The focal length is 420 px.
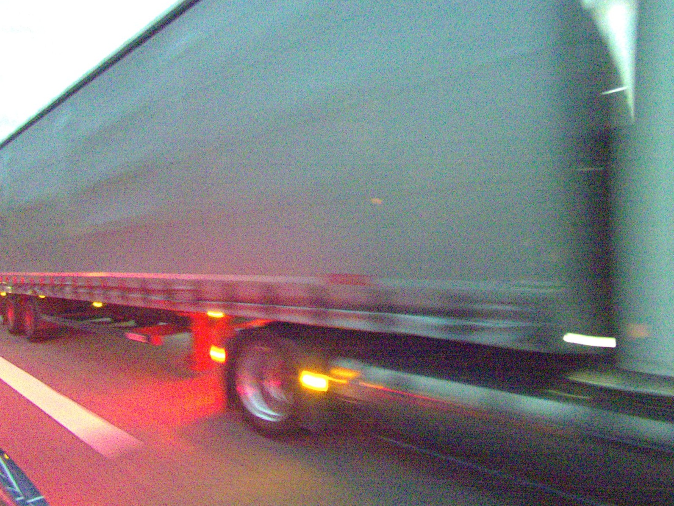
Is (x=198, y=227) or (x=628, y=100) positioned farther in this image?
(x=198, y=227)

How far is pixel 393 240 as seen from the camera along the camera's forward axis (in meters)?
2.65

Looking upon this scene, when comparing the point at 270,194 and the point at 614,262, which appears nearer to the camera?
the point at 614,262

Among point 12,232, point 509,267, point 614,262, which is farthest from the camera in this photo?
point 12,232

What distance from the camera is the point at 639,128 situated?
1.81 m

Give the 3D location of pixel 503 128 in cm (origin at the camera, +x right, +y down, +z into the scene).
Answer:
(87, -63, 220)

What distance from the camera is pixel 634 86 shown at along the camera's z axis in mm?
1780

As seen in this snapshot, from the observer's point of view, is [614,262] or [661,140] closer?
[661,140]

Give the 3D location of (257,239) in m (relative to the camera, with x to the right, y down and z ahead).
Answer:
(-0.64, -0.11, 3.44)

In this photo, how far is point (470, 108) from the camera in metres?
2.26

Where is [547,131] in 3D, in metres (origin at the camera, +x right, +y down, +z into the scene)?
(1.03, -0.58, 2.06)

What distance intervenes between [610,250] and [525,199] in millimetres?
438

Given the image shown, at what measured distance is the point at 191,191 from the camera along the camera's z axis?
4.02 m

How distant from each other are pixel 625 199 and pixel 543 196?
339mm

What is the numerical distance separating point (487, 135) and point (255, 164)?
187cm

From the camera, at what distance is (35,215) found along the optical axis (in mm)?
7290

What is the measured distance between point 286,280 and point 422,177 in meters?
1.29

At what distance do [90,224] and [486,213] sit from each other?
17.6 ft

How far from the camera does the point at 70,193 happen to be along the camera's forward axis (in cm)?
628

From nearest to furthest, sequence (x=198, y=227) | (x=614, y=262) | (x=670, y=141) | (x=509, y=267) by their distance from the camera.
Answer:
(x=670, y=141) → (x=614, y=262) → (x=509, y=267) → (x=198, y=227)

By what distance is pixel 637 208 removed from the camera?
1835 mm

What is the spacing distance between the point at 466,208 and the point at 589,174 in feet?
1.97

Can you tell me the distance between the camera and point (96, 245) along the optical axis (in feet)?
17.9
